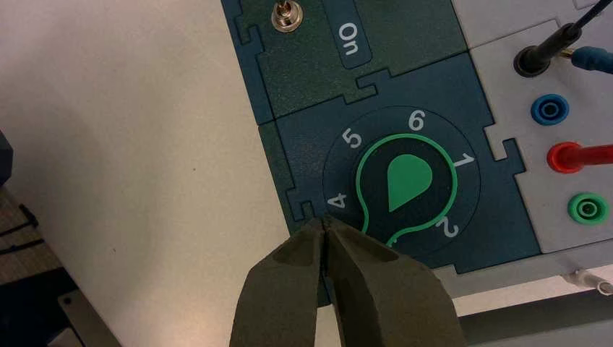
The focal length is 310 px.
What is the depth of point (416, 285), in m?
0.075
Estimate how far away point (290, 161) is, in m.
0.158
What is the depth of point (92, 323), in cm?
36.9
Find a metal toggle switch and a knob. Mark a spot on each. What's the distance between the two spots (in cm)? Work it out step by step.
Metal toggle switch: at (287, 14), depth ≈ 15.7 cm
Knob: at (407, 184), depth ≈ 12.7 cm
Gap across the image ≈ 10.0 cm
Depth gap = 15.7 − 12.7 = 3.0 cm
Total distance = √(gap across the image² + depth gap²) = √(10.0² + 3.0²) = 10.4 cm
